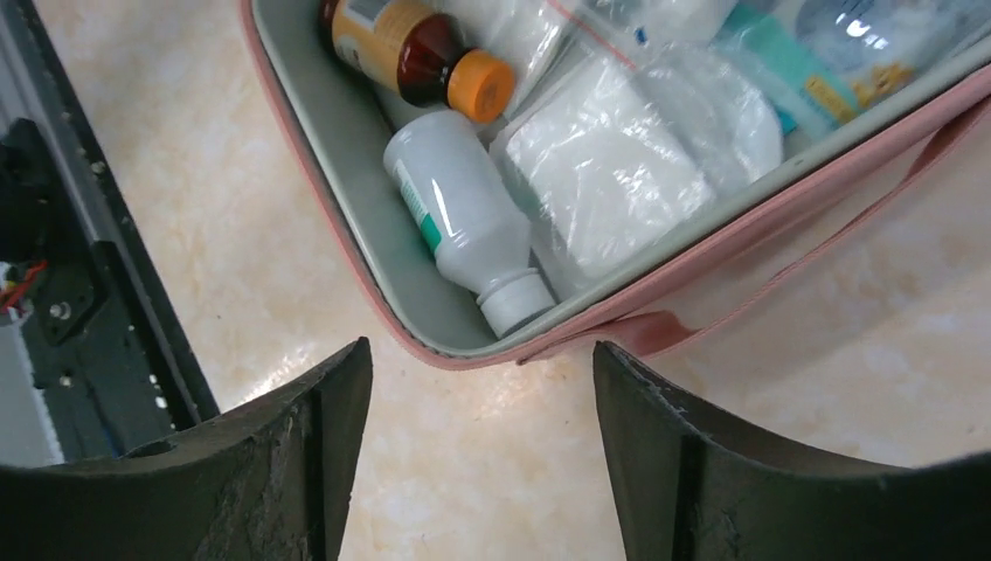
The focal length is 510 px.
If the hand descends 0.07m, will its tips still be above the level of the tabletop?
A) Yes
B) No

A) Yes

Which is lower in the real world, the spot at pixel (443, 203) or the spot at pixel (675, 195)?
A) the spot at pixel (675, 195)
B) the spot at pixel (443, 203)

A) the spot at pixel (675, 195)

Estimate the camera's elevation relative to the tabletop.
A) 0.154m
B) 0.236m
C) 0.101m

B) 0.236m

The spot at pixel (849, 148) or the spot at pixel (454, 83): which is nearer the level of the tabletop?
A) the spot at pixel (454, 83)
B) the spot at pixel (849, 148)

A) the spot at pixel (454, 83)

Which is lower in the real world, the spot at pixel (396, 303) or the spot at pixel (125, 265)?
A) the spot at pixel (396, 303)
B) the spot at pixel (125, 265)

B) the spot at pixel (125, 265)

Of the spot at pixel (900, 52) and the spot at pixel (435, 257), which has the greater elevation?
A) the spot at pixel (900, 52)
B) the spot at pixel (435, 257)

B) the spot at pixel (435, 257)

